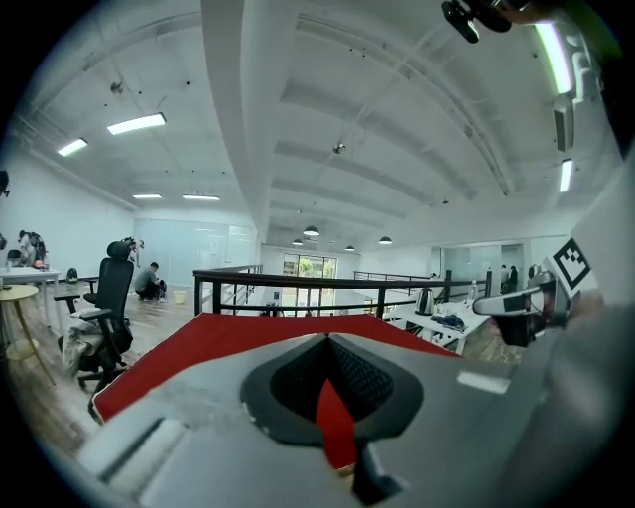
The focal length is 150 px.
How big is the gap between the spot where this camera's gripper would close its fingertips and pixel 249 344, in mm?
641

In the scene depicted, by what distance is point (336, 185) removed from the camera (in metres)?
4.411

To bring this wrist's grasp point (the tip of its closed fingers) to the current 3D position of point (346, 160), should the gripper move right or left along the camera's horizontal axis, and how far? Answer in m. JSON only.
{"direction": "right", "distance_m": 0.613}

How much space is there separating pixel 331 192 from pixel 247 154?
12.747 feet

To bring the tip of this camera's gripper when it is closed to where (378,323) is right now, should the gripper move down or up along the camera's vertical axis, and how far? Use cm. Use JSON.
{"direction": "down", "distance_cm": 38.7}

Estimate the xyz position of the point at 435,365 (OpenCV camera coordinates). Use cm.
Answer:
(5.5, 5.1, 5.3)

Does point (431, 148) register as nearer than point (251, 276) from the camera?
No

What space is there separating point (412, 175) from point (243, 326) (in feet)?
15.575

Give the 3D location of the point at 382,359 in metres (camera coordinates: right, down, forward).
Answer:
(0.032, 0.053, 0.068)

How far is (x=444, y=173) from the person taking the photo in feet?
9.310

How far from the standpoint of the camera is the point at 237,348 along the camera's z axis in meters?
0.514

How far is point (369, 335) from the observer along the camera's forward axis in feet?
2.486

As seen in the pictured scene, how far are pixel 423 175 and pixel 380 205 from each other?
7.144 ft

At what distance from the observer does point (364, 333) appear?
789mm

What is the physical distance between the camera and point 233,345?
0.530 metres

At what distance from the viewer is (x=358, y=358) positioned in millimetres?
77

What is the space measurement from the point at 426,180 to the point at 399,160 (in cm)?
120.4

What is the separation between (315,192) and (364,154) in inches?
85.41

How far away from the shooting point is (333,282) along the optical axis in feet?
4.029

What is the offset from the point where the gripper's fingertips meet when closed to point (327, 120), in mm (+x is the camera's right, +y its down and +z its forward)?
(107, -2629, 2066)

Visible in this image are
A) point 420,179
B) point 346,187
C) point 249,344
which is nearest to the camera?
point 249,344

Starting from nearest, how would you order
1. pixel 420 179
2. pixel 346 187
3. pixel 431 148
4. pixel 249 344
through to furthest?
pixel 249 344
pixel 431 148
pixel 420 179
pixel 346 187

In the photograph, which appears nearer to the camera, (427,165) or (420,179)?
(427,165)

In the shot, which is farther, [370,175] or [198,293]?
[370,175]

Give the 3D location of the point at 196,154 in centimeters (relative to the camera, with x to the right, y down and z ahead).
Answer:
(-327.7, -278.6, 277.4)

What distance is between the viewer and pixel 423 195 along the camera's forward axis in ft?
13.999

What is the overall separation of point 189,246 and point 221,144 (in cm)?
377.1
